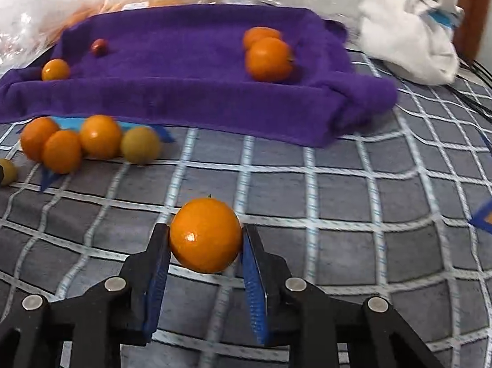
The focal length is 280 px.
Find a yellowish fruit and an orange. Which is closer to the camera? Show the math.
Yellowish fruit: pixel (141, 145), depth ~ 18.1 cm
Orange: pixel (205, 230), depth ~ 10.4 cm
Comparison: 10.4 < 18.1
Answer: orange
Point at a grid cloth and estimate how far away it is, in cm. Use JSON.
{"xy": [367, 214], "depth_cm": 14.3}
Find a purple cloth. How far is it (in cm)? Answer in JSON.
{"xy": [173, 64], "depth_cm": 27.9}
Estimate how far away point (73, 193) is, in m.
0.18
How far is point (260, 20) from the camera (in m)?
0.32
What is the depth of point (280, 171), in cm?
17.3
